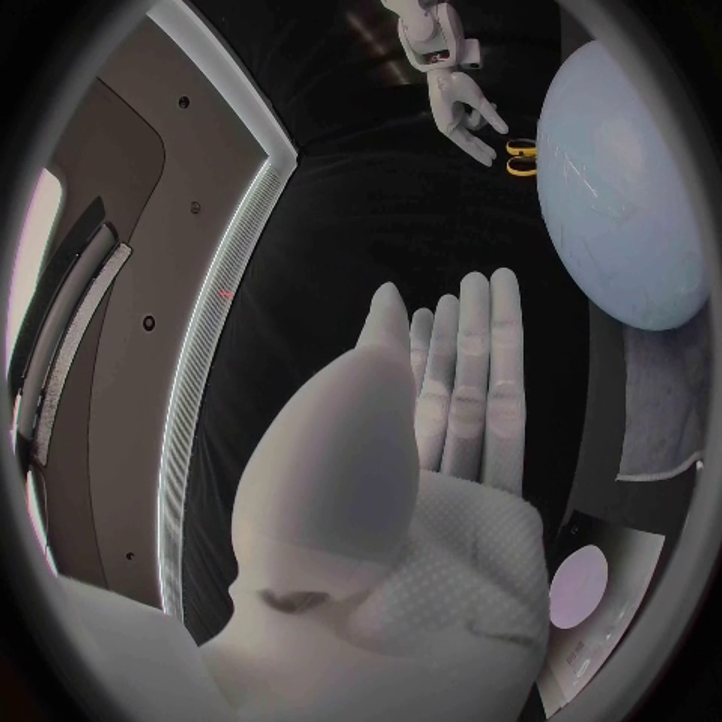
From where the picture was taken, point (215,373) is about 112.9 centimeters away.
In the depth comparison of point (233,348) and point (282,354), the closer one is point (282,354).
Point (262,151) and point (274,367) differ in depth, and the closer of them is point (274,367).
